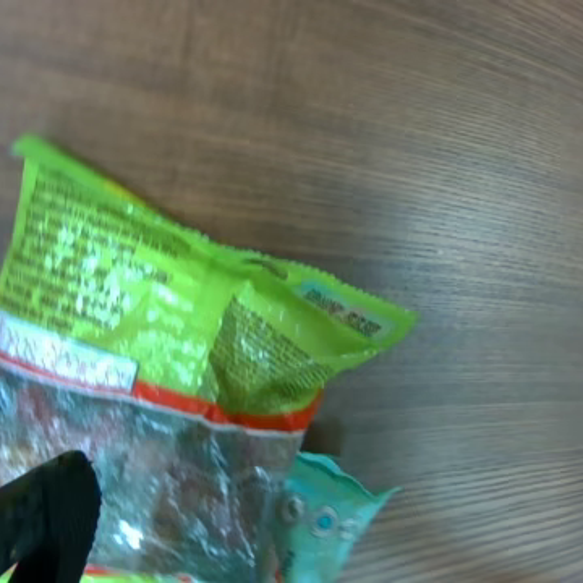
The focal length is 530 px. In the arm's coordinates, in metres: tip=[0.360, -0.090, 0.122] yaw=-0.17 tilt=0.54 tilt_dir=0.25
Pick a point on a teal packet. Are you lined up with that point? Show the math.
Teal packet: at (329, 507)
Going straight down, the gripper lands at: (217, 334)
Gap right in the image ≈ 0.050 m
Gap up in the image ≈ -0.095 m
Image right, in the arm's axes = (cos(yaw), sin(yaw)) = (cos(-0.17), sin(-0.17)) = (0.986, -0.169)
Image up, in the arm's axes = (-sin(yaw), cos(yaw)) = (0.169, 0.986)
Move = gap right · image right + gap up · image up = 0.050 · (0.986, -0.169) + (-0.095) · (0.169, 0.986) = (0.033, -0.102) m
Target = tip + move = (0.360, -0.090) + (0.033, -0.102) = (0.393, -0.192) m
Length of the move = √(0.033² + (-0.102)²) = 0.107 m
Lined up (within 0.02 m)? 0.107 ≥ 0.02, so no
